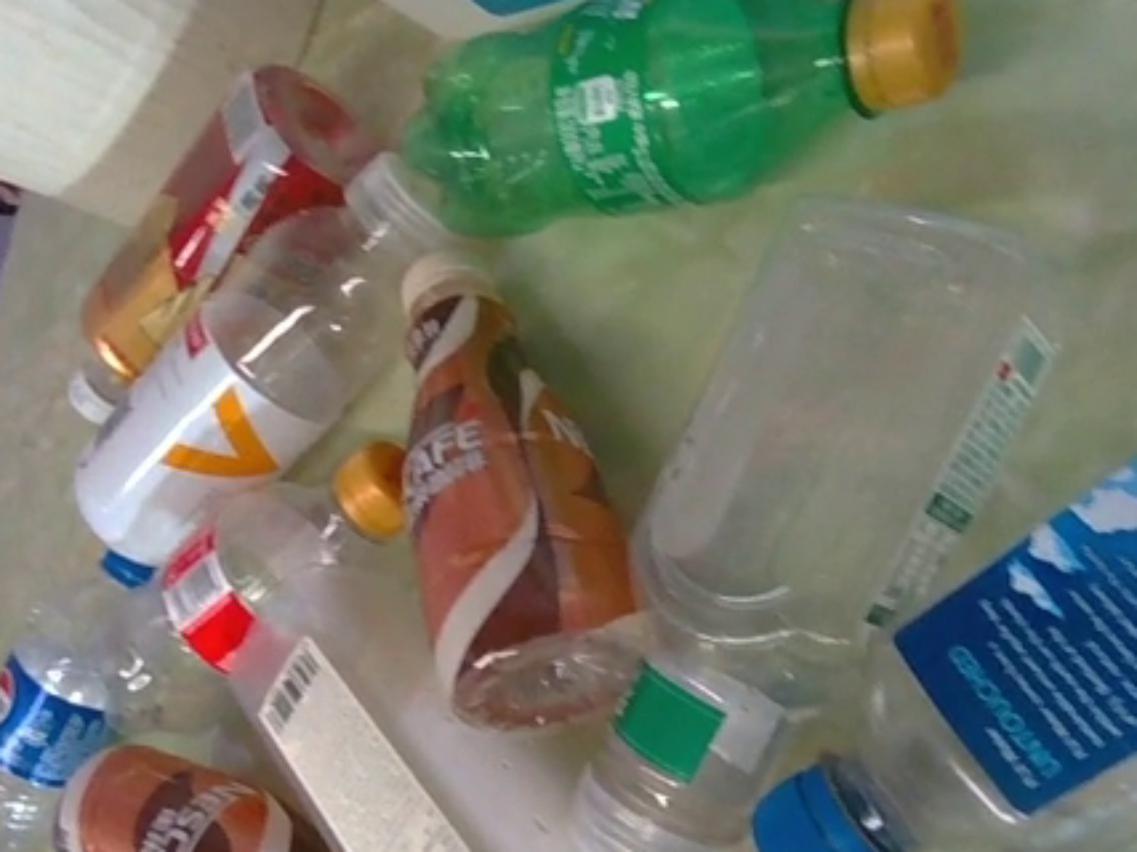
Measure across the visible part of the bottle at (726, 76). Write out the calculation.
True span ≈ 15.5 cm
Edge pixels: (432, 175), (955, 1)
Span in pixels = √((955 - 432)² + (175 - 1)²) = 551 px
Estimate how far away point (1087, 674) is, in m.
0.175
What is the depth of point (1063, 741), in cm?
17.6
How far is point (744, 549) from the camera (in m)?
0.227
